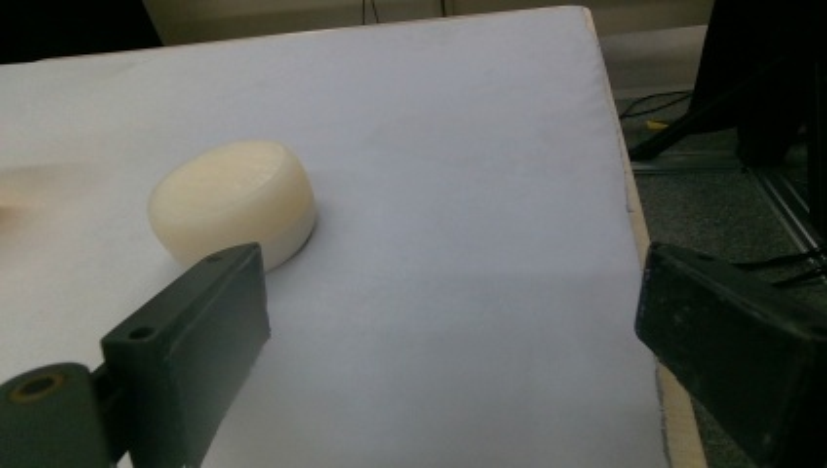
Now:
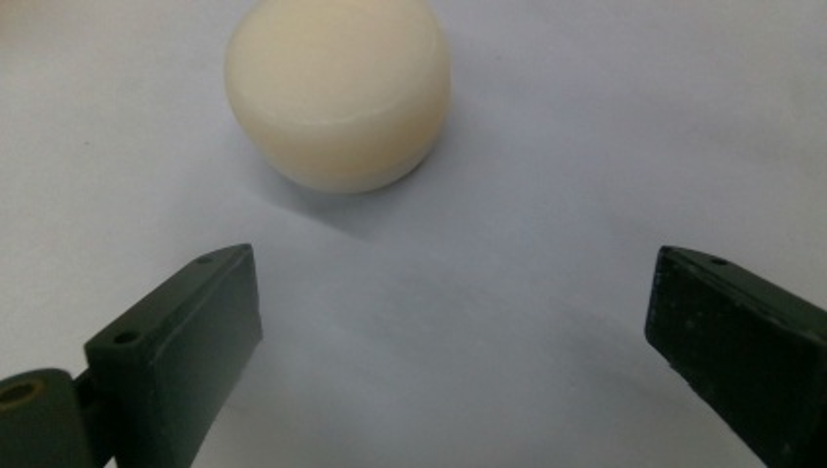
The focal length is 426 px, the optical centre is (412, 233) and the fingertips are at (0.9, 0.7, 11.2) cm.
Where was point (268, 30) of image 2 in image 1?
[176, 180]
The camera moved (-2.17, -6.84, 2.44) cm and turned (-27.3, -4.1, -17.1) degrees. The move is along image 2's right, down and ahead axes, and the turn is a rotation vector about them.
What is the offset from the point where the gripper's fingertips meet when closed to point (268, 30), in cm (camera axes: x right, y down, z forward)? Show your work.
Same point in image 1: (176, 180)
Lens distortion: small
Corrected for the turn = (176, 180) rotated by (27.3, 4.1, 17.1) degrees = (228, -133)
Parallax in y = -133 - 30 = -163 px
Pixels from centre = -133 - 233 = -366 px
Depth = (focal length * move down - pixels from centre * move ahead) / parallax = (426 * (-6.84) - (-366) * 2.44) / (-163) = (-2913.84 - (-893.04)) / (-163) = -2020.8 / (-163) = 12.4 cm
Right of the camera = (x - centre x) * depth / focal length = (268 - 412) * 12.4 / 426 = -4.2 cm
Down from the camera = (y - centre y) * depth / focal length = (30 - 233) * 12.4 / 426 = -5.9 cm
From the fingertips = (right, down, depth) - fingertips = (-4.2, -5.9, 12.4) - (0.9, 0.7, 11.2) = (-5.1, -6.6, 1.2) cm
Between the fingers? no
